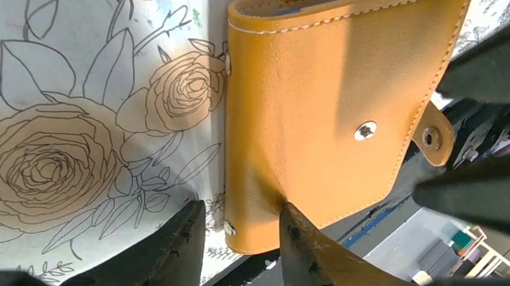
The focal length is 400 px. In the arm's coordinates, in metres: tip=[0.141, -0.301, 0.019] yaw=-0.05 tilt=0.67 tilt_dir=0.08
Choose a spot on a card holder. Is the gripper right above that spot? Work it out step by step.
Card holder: at (341, 45)
Spot straight below the gripper: (239, 209)
Error right in the image ≈ 0.027 m
Error up in the image ≈ 0.065 m
Image right, in the arm's axes = (cos(yaw), sin(yaw)) = (cos(-0.05), sin(-0.05)) = (0.999, -0.050)
Image up, in the arm's axes = (-sin(yaw), cos(yaw)) = (0.050, 0.999)
Move = error right × image right + error up × image up = 0.027 × (0.999, -0.050) + 0.065 × (0.050, 0.999) = (0.030, 0.064) m
New position = tip + move = (0.141, -0.301) + (0.030, 0.064) = (0.171, -0.237) m
Distance to move = √(0.030² + 0.064²) = 0.071 m
Lined up (within 0.02 m)? 0.071 ≥ 0.02, so no
